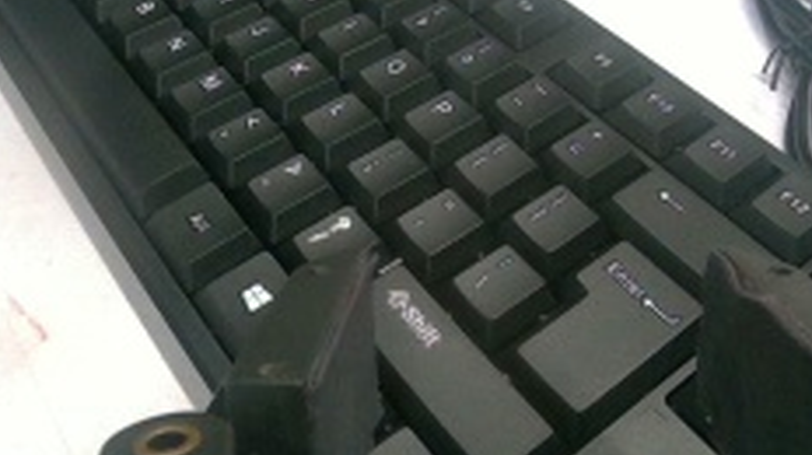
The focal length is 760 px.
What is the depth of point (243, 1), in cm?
20.0
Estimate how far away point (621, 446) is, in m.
0.131
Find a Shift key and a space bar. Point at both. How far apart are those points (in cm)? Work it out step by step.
Shift key: at (474, 418), depth ≈ 13.1 cm
Space bar: at (145, 159), depth ≈ 16.9 cm
Gap across the image ≈ 8.9 cm
Depth gap = 16.9 - 13.1 = 3.8 cm
Distance = √(gap across the image² + depth gap²) = √(8.9² + 3.8²) = 9.7 cm
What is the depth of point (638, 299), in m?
0.144
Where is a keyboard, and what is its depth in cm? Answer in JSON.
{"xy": [309, 82], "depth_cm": 18.1}
